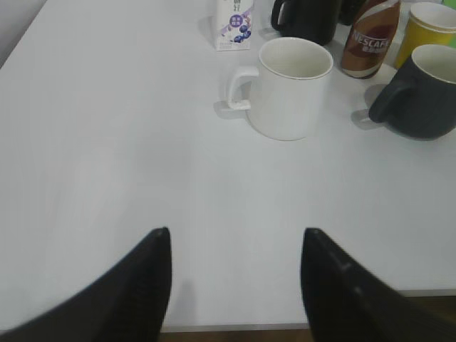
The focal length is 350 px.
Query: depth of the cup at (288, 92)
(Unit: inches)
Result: 14.4
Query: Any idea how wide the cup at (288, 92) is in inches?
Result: 4.0
